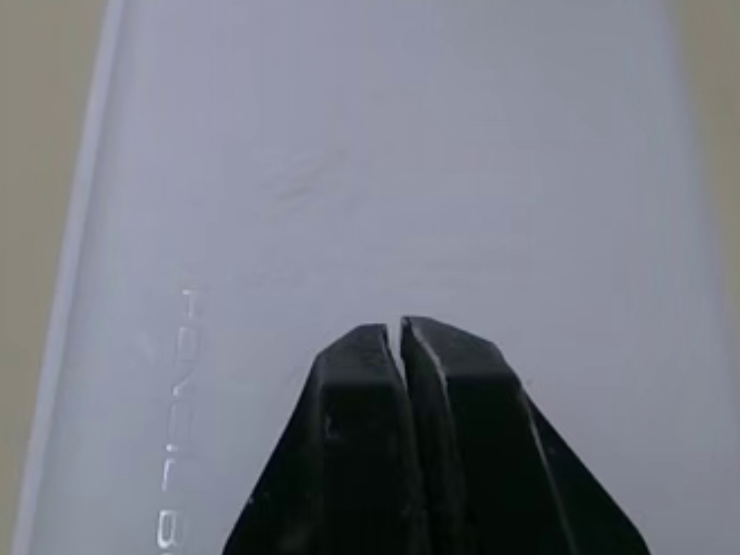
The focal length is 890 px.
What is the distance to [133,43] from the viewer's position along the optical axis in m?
0.14

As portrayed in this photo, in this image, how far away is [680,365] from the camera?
0.12 meters

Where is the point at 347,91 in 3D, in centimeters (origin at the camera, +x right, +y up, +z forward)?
(-0.4, 2.9, 13.8)

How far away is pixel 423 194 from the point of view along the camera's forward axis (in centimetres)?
12.9

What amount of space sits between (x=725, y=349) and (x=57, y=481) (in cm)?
8.9

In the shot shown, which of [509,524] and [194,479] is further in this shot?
[194,479]

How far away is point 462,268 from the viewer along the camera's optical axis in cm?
12.4

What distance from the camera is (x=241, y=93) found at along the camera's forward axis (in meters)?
0.14

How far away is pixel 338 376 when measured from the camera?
7.7 cm

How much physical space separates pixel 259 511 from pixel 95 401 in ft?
0.17

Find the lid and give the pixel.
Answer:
(370, 59)

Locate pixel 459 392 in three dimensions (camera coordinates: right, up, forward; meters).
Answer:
(0.007, -0.009, 0.073)

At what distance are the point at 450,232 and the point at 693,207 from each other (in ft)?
0.12

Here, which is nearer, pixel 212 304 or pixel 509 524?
pixel 509 524

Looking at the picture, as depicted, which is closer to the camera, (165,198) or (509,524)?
(509,524)

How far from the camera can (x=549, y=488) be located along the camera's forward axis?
6.8 cm

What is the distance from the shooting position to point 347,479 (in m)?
0.07

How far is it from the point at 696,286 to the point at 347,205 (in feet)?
0.17
